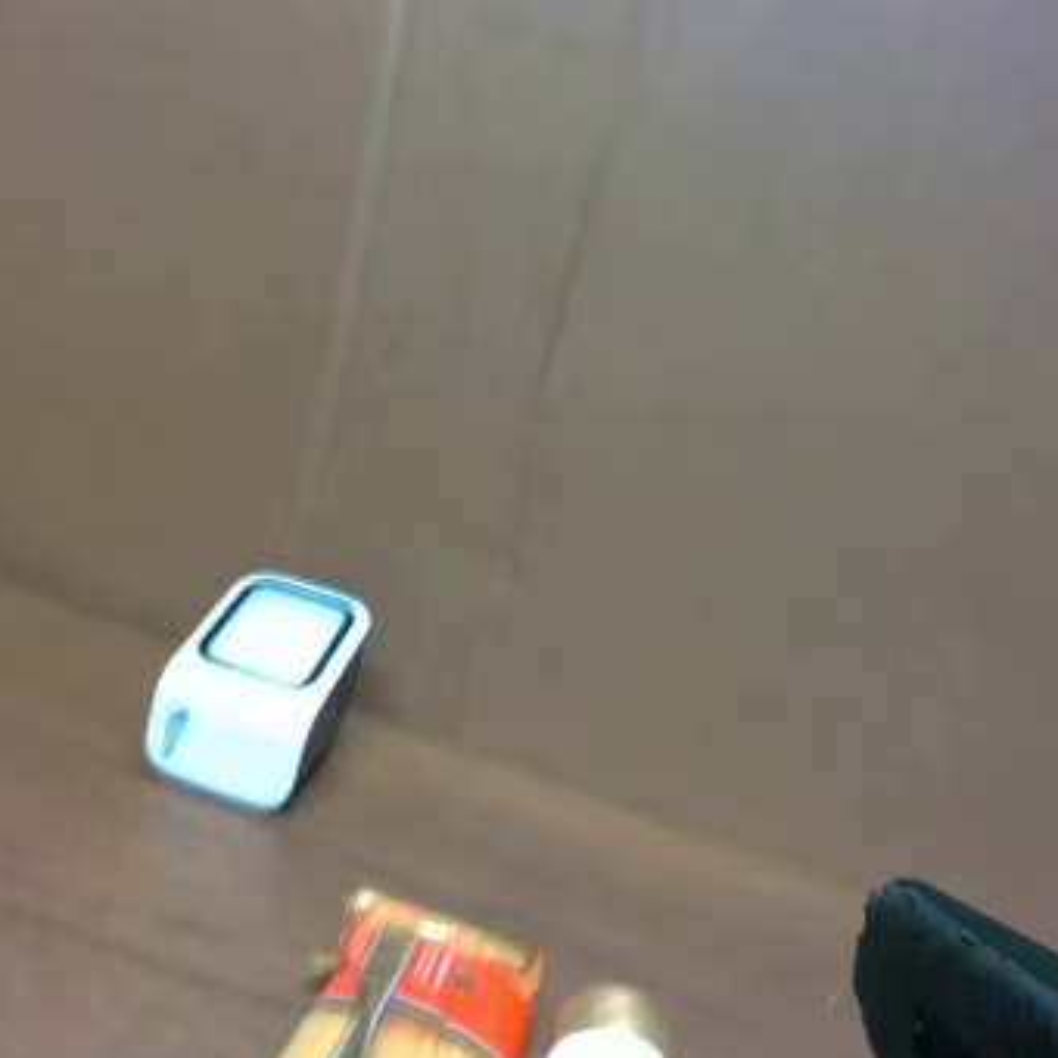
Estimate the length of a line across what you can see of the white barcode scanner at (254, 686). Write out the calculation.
Actual size ≈ 14.0 cm
Edges: (214, 796), (295, 580)
Size in pixels = √((295 − 214)² + (796 − 580)²) = 231 px
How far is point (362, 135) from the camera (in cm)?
62.1
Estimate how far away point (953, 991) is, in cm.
7.9
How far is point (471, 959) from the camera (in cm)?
40.7
